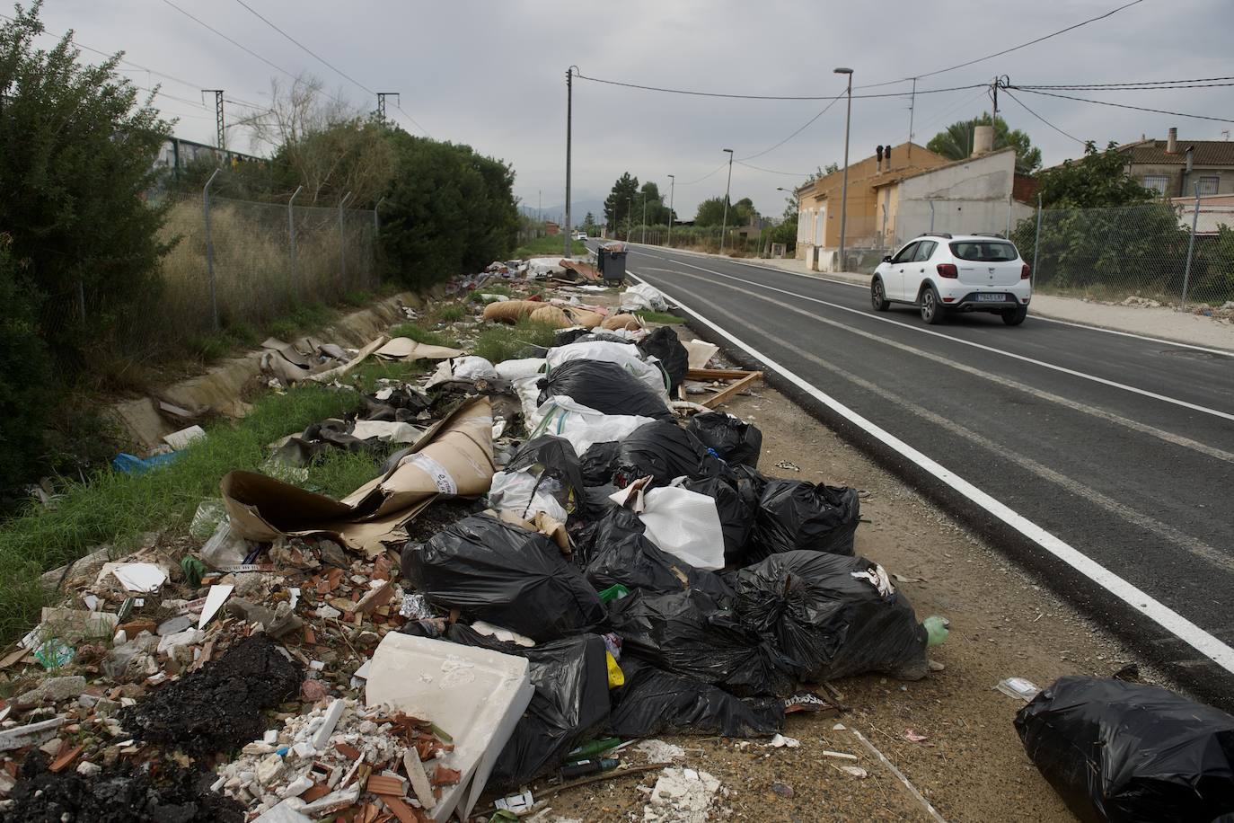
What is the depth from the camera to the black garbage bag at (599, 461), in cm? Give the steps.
Edges: (599, 442), (599, 486)
Real size across the line of sight ~ 25.7 cm
Size in pixels = 486 - 442 = 44 px
Focal length ~ 820 px
Distance from the camera = focal length * real size / size in pixels = 820 * 25.7 / 44 = 479.0 cm
